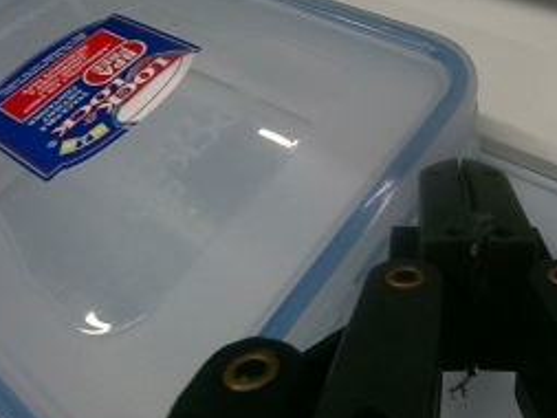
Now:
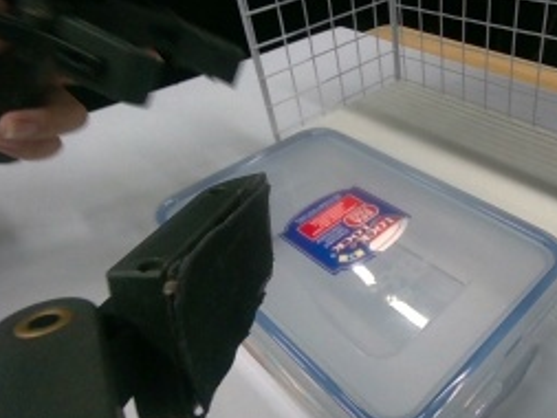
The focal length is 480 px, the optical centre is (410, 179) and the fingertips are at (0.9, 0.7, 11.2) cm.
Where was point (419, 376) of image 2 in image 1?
[180, 356]
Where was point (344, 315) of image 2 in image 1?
[58, 257]
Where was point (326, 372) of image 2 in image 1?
[7, 380]
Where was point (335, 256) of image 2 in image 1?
[56, 144]
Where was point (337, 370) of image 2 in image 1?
[34, 371]
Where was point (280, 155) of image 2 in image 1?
out of view
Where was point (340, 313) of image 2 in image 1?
[51, 254]
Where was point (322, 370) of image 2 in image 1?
[0, 377]
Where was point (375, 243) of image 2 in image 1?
[130, 107]
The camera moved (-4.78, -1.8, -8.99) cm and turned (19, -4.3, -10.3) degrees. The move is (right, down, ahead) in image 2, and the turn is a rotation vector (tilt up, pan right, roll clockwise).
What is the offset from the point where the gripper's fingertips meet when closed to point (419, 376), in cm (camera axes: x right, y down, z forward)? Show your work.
Same point in image 1: (180, 356)
Lens distortion: small
Corrected for the turn = (180, 356) rotated by (-19, 4.3, 10.3) degrees = (138, 505)
Parallax in x = 138 − 419 = -281 px
Pixels from centre = 138 − 410 = -272 px
Depth = (focal length × move right − pixels from centre × move ahead) ÷ parallax = (480 × (-4.78) − (-272) × (-8.99)) ÷ (-281) = (-2294.4 − 2445.28) ÷ (-281) = -4739.68 ÷ (-281) = 16.9 cm
Right of the camera = (x − centre x) × depth ÷ focal length = (419 − 410) × 16.9 ÷ 480 = 0.3 cm
Down from the camera = (y − centre y) × depth ÷ focal length = (376 − 179) × 16.9 ÷ 480 = 6.9 cm
Offset = (right, down, depth) − fingertips = (0.3, 6.9, 16.9) − (0.9, 0.7, 11.2) = (-0.6, 6.2, 5.7) cm
Between the fingers? no
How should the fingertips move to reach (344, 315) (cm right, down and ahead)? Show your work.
Same point in image 1: (58, 257)
Lens distortion: small
Corrected for the turn = (58, 257) rotated by (-19, 4.3, 10.3) degrees = (59, 359)
Parallax in x = 59 − 344 = -285 px
Pixels from centre = 59 − 410 = -351 px
Depth = (focal length × move right − pixels from centre × move ahead) ÷ parallax = (480 × (-4.78) − (-351) × (-8.99)) ÷ (-285) = (-2294.4 − 3155.49) ÷ (-285) = -5449.89 ÷ (-285) = 19.1 cm
Right of the camera = (x − centre x) × depth ÷ focal length = (344 − 410) × 19.1 ÷ 480 = -2.6 cm
Down from the camera = (y − centre y) × depth ÷ focal length = (315 − 179) × 19.1 ÷ 480 = 5.4 cm
Offset = (right, down, depth) − fingertips = (-2.6, 5.4, 19.1) − (0.9, 0.7, 11.2) = (-3.5, 4.7, 7.9) cm
Between the fingers? no
